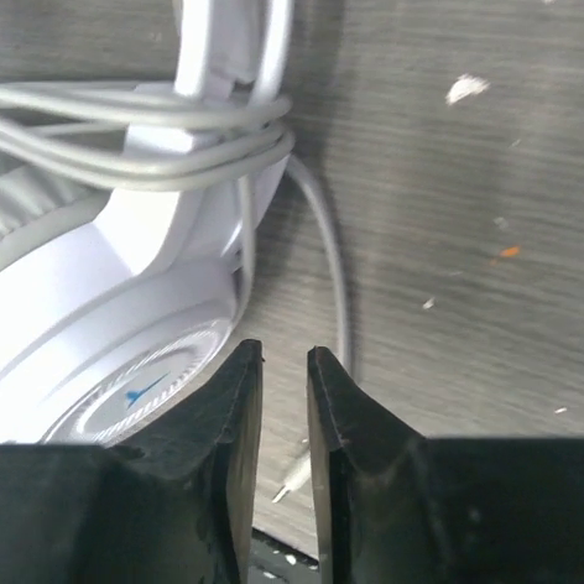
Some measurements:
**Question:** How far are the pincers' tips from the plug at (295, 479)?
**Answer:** 9cm.

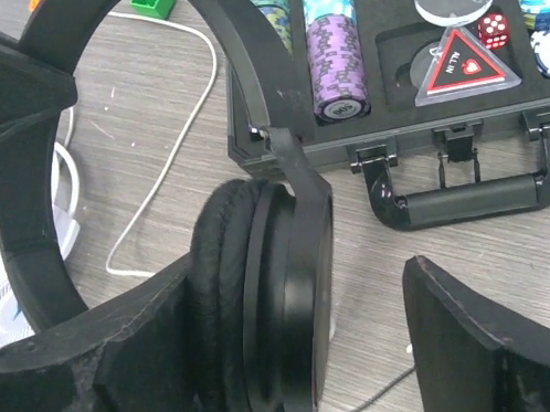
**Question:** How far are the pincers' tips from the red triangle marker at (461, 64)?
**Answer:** 24cm.

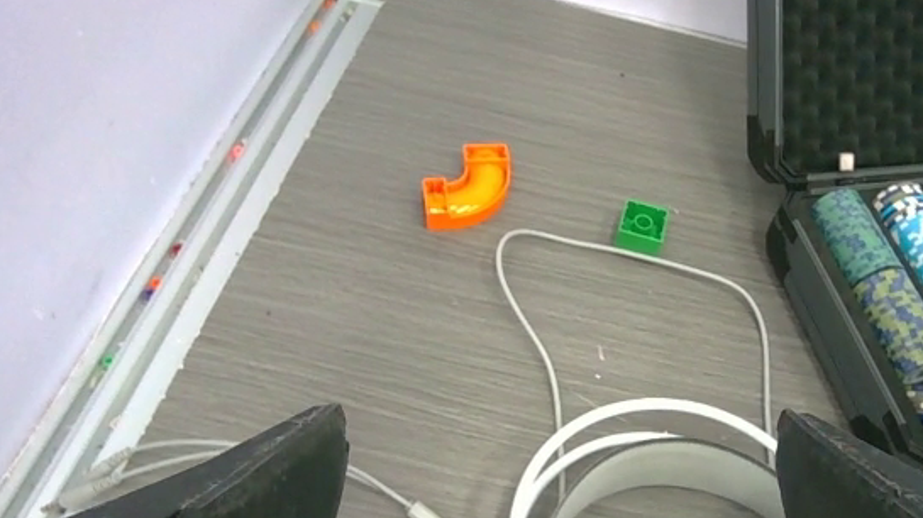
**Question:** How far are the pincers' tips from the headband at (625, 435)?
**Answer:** 28cm.

